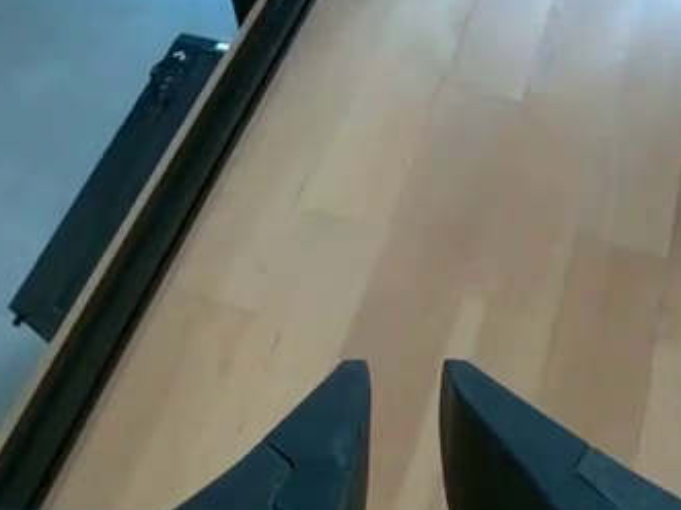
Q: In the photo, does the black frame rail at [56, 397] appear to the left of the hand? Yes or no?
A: Yes
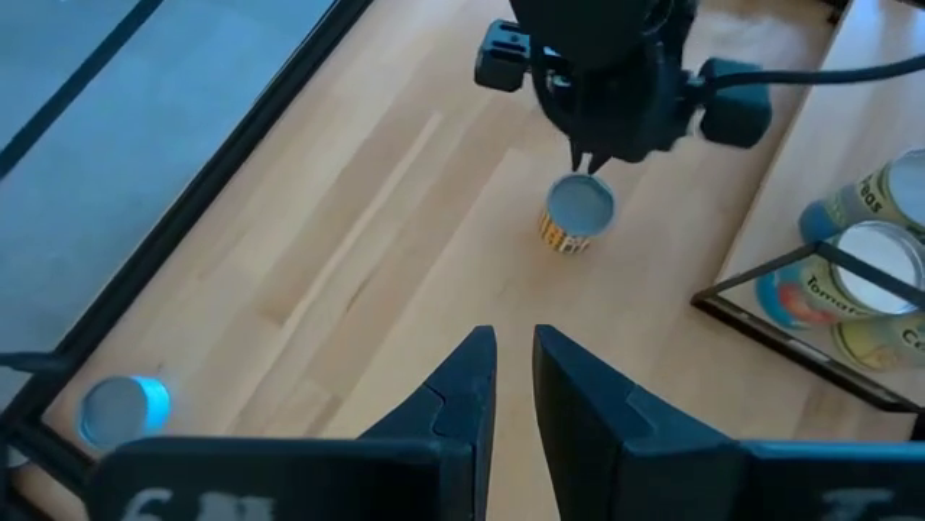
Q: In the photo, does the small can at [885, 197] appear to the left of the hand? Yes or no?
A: No
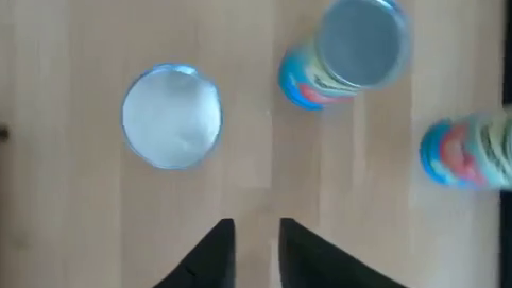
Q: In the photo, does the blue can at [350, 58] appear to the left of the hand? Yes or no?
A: No
